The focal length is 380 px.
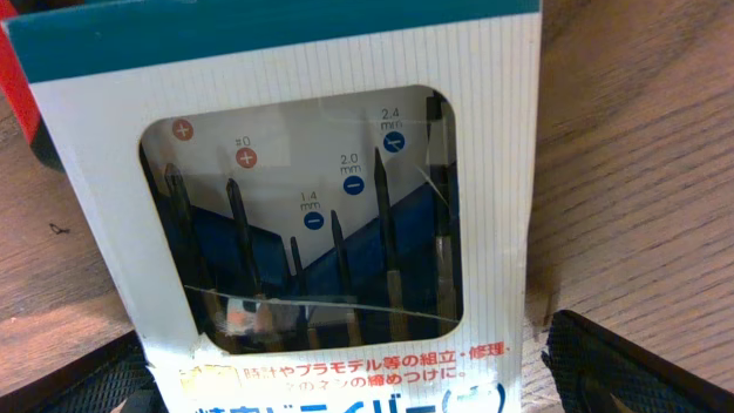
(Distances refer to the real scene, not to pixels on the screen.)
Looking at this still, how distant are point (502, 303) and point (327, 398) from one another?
0.039 m

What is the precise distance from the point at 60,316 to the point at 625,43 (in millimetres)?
144

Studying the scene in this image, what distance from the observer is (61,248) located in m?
0.088

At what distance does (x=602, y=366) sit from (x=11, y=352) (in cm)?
14.2

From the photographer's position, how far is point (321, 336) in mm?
72

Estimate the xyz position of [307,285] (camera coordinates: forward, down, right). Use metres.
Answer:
(0.077, 0.016, -0.012)

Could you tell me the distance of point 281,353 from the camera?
72 mm

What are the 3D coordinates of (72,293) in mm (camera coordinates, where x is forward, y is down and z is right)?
(92, 22, -73)

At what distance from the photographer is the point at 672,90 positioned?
8.0cm

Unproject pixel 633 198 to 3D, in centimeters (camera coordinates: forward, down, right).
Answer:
(8.9, -0.2, 6.2)

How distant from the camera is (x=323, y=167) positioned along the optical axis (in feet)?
0.240

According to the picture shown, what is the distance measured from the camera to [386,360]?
72 mm

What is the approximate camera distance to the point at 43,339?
97mm

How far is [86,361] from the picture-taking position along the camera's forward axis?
2.59 inches

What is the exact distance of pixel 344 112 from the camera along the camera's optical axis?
6.9 cm

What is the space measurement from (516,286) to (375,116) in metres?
0.040

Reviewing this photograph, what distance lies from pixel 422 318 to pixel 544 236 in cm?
4.0

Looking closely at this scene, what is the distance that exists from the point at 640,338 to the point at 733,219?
37mm
